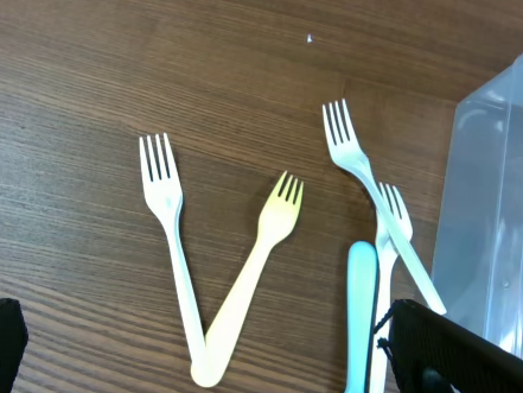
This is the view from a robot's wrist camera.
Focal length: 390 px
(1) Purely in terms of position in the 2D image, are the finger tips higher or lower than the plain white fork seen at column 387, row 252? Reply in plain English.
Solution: In the 2D image, the finger tips appear lower than the plain white fork seen at column 387, row 252.
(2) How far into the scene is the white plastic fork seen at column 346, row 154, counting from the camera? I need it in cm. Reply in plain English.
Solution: Roughly 30.0 cm.
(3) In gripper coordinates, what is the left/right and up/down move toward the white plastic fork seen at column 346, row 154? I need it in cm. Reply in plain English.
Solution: Aligning the claw with the white plastic fork seen at column 346, row 154 in the tool frame takes 10.8 cm right and 4.1 cm down.
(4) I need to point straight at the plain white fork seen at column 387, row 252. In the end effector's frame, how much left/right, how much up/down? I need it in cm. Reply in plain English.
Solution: To line the gripper up with the plain white fork seen at column 387, row 252 in its own frame, it should move 12.9 cm right and 9.6 cm down.
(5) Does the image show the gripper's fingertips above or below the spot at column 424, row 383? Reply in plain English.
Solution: In the image, the gripper's fingertips are above the spot at column 424, row 383.
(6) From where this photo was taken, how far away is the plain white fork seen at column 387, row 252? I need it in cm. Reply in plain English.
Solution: The depth is 27.8 cm.
